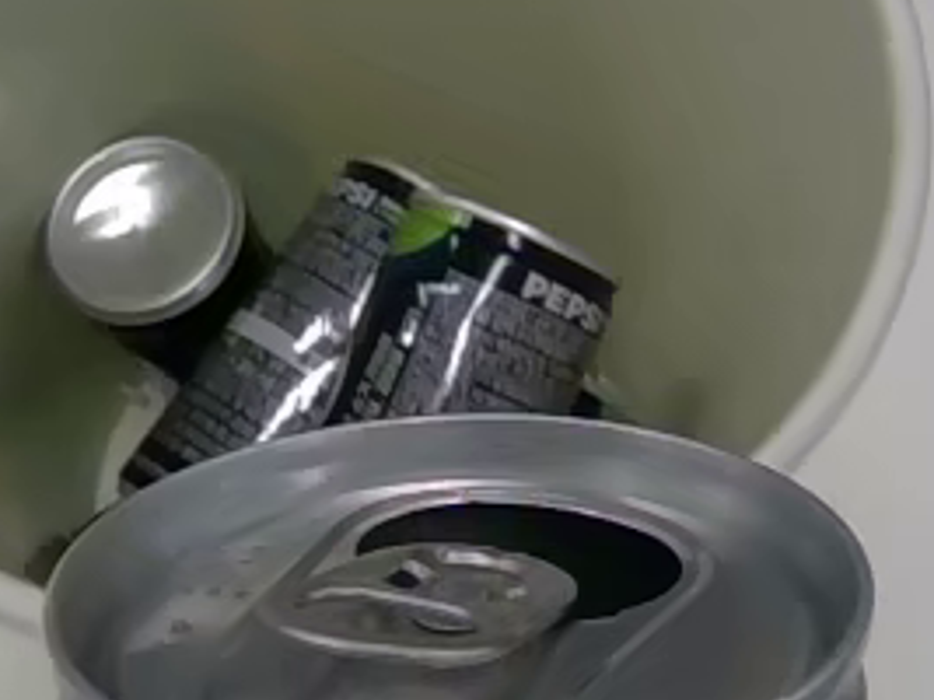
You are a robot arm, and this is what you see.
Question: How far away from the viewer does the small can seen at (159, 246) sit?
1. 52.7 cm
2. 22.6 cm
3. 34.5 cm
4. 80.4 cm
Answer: 3.

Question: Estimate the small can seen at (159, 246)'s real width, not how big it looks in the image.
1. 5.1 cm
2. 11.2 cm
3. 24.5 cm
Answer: 1.

